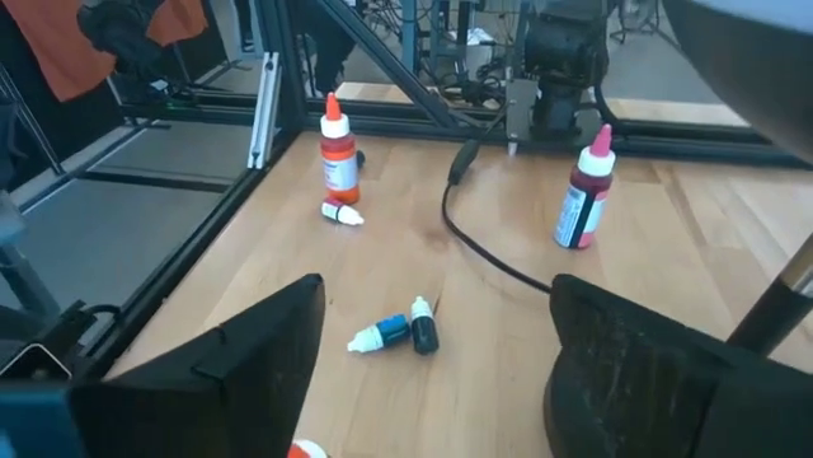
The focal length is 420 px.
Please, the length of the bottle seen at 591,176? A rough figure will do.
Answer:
114 mm
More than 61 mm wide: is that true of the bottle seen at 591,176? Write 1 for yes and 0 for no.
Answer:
0
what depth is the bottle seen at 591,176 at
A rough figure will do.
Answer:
346 mm
